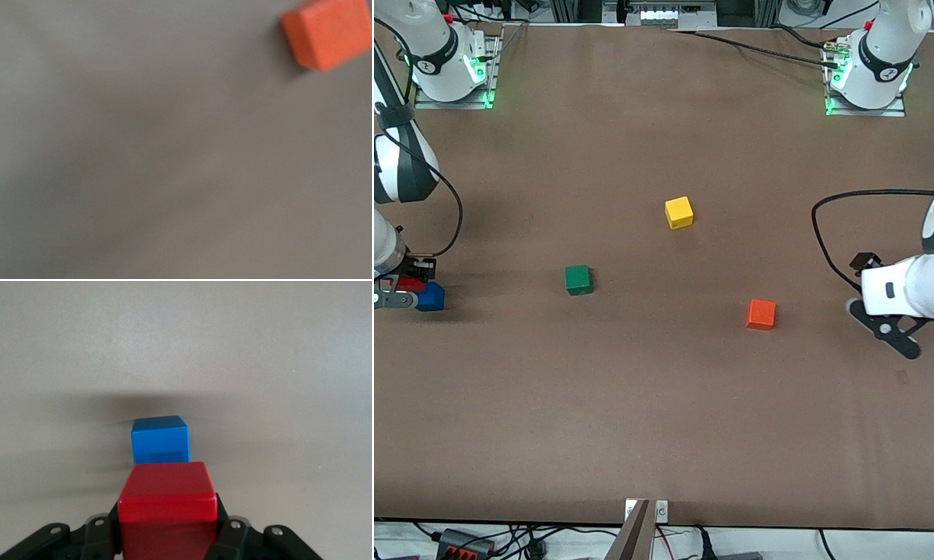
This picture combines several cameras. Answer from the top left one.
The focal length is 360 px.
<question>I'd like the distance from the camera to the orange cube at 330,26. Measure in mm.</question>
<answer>278mm</answer>
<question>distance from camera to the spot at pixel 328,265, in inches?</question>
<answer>16.1in</answer>
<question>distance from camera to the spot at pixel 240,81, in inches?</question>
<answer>13.1in</answer>
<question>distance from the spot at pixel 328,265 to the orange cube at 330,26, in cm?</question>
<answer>27.3cm</answer>
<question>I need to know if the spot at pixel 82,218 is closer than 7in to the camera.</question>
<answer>No</answer>
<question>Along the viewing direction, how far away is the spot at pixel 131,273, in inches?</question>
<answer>15.2in</answer>
